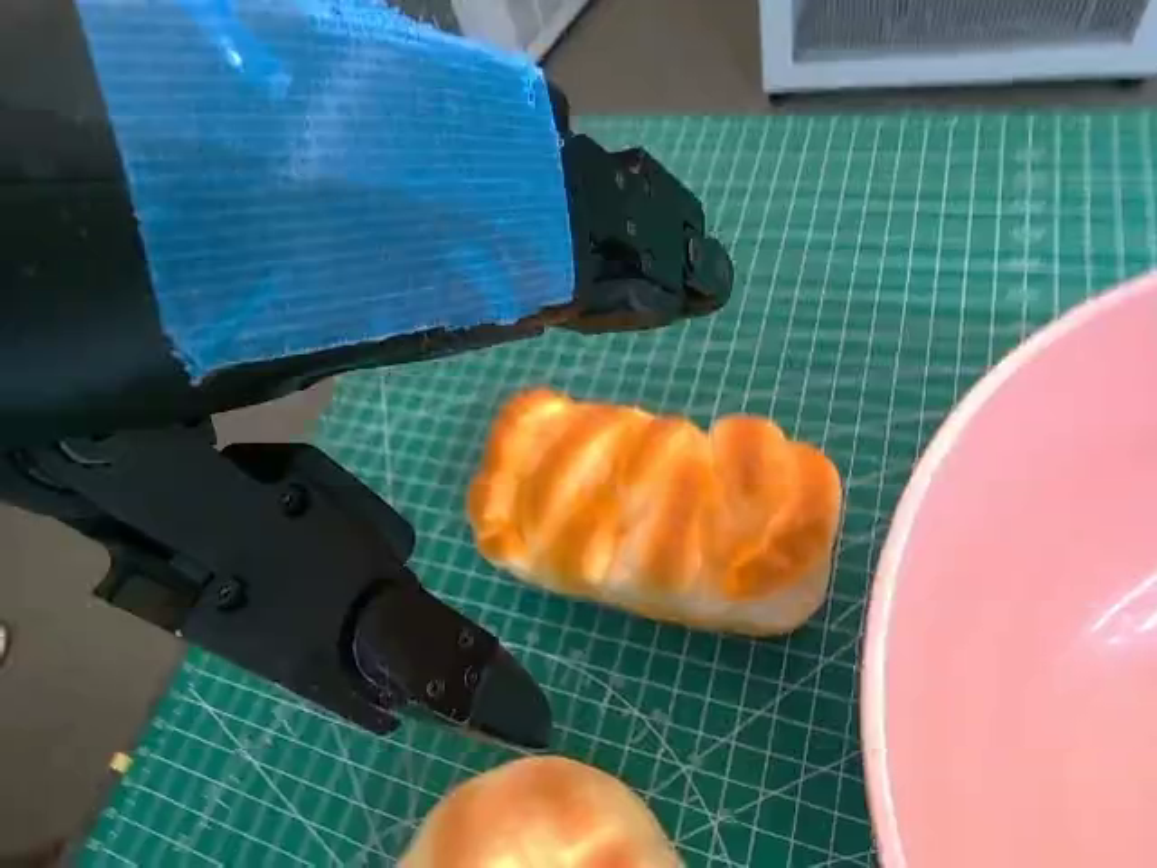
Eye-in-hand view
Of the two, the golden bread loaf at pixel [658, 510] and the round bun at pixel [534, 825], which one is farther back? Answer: The golden bread loaf
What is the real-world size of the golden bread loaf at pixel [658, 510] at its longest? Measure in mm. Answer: 107 millimeters
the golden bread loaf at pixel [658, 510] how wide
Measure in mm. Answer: 57 millimeters
